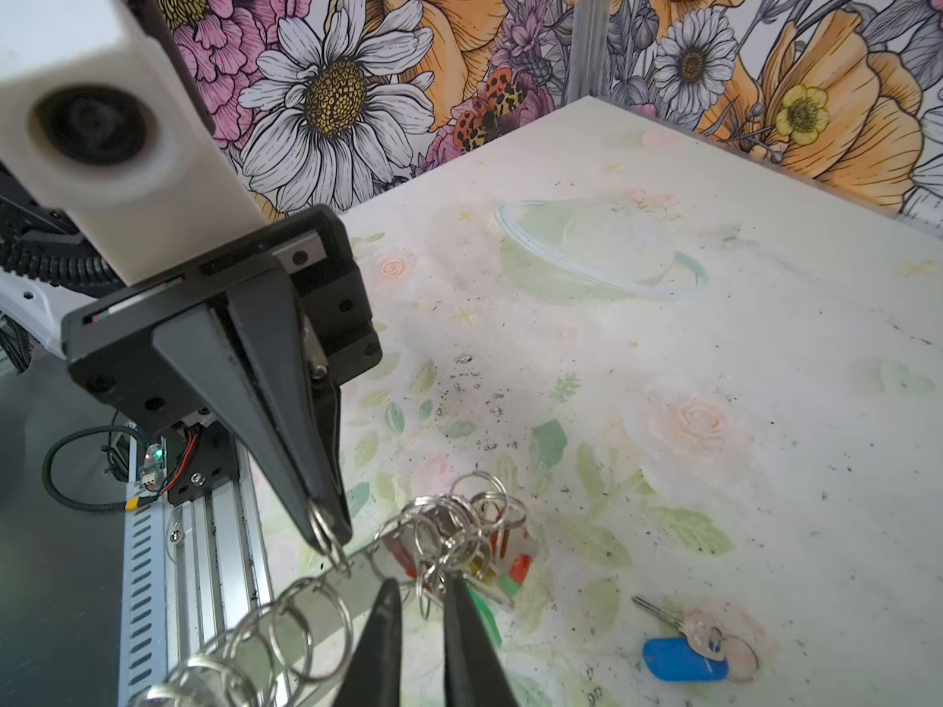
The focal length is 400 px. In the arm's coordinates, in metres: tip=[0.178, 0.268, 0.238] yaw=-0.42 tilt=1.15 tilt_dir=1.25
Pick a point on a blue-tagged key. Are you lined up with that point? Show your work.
Blue-tagged key: pixel (675, 663)
Where the gripper would land if lowered vertically: (487, 673)
Gap right in the picture ≈ 0.118 m
Gap up in the picture ≈ 0.002 m
Picture right, in the arm's axes = (cos(yaw), sin(yaw)) = (cos(-0.42), sin(-0.42)) = (0.913, -0.408)
Picture up, in the arm's axes = (-sin(yaw), cos(yaw)) = (0.408, 0.913)
Move = gap right * picture right + gap up * picture up = 0.118 * (0.913, -0.408) + 0.002 * (0.408, 0.913) = (0.109, -0.046) m
Goal = tip + move = (0.178, 0.268) + (0.109, -0.046) = (0.287, 0.222) m
Length of the move = sqrt(0.109^2 + (-0.046)^2) = 0.118 m
Lined up (within 0.02 m)? 0.118 >= 0.02, so no
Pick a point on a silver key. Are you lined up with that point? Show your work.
Silver key: pixel (703, 631)
Where the gripper would land if lowered vertically: (487, 673)
Gap right in the picture ≈ 0.141 m
Gap up in the picture ≈ 0.019 m
Picture right, in the arm's axes = (cos(yaw), sin(yaw)) = (cos(-0.42), sin(-0.42)) = (0.913, -0.408)
Picture up, in the arm's axes = (-sin(yaw), cos(yaw)) = (0.408, 0.913)
Move = gap right * picture right + gap up * picture up = 0.141 * (0.913, -0.408) + 0.019 * (0.408, 0.913) = (0.136, -0.040) m
Goal = tip + move = (0.178, 0.268) + (0.136, -0.040) = (0.314, 0.228) m
Length of the move = sqrt(0.136^2 + (-0.040)^2) = 0.142 m
Lined up (within 0.02 m)? 0.142 >= 0.02, so no
